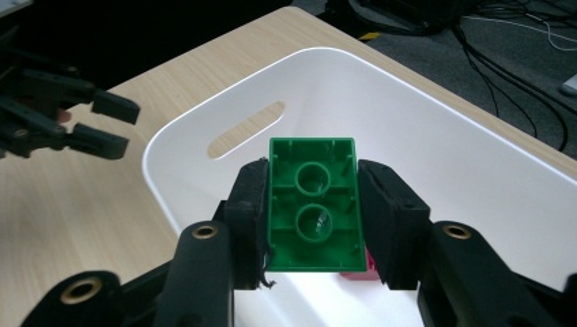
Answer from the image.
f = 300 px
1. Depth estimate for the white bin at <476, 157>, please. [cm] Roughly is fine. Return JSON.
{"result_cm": 20}
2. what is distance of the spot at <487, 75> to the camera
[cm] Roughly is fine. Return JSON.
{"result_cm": 137}
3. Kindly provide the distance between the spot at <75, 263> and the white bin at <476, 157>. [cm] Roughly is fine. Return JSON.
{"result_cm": 38}
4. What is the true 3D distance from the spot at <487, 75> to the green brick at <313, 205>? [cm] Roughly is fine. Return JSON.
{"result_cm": 163}
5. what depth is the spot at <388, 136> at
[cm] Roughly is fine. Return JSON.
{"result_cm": 26}
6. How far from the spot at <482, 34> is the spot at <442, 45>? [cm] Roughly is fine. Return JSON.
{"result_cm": 24}
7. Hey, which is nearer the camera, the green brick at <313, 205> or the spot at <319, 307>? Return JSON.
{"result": "green brick at <313, 205>"}
